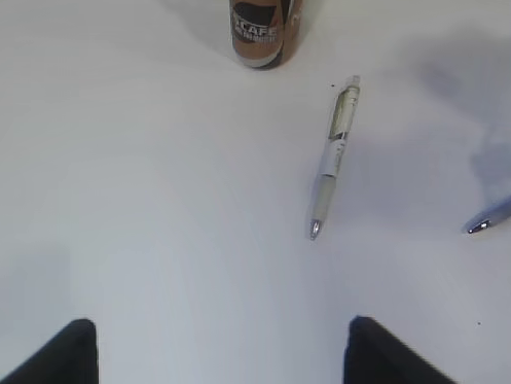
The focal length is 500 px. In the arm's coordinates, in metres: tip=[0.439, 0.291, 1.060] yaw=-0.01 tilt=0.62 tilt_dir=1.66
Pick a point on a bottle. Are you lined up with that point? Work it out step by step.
Bottle: at (264, 15)
Where the gripper would land if it went straight down: (239, 353)
Offset right in the image ≈ 0.021 m
Offset up in the image ≈ 0.241 m
Image right, in the arm's axes = (cos(yaw), sin(yaw)) = (cos(-0.01), sin(-0.01)) = (1.000, -0.010)
Image up, in the arm's axes = (-sin(yaw), cos(yaw)) = (0.010, 1.000)
Move = offset right · image right + offset up · image up = 0.021 · (1.000, -0.010) + 0.241 · (0.010, 1.000) = (0.023, 0.241) m
Goal = tip + move = (0.439, 0.291) + (0.023, 0.241) = (0.462, 0.532) m
Distance to move = √(0.023² + 0.241²) = 0.242 m
Lined up (within 0.02 m)? 0.242 ≥ 0.02, so no
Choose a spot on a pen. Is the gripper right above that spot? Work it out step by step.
Pen: at (347, 101)
Where the gripper would land if it went straight down: (239, 353)
Offset right in the image ≈ 0.091 m
Offset up in the image ≈ 0.206 m
Image right, in the arm's axes = (cos(yaw), sin(yaw)) = (cos(-0.01), sin(-0.01)) = (1.000, -0.010)
Image up, in the arm's axes = (-sin(yaw), cos(yaw)) = (0.010, 1.000)
Move = offset right · image right + offset up · image up = 0.091 · (1.000, -0.010) + 0.206 · (0.010, 1.000) = (0.093, 0.205) m
Goal = tip + move = (0.439, 0.291) + (0.093, 0.205) = (0.532, 0.496) m
Distance to move = √(0.093² + 0.205²) = 0.225 m
Lined up (within 0.02 m)? 0.225 ≥ 0.02, so no
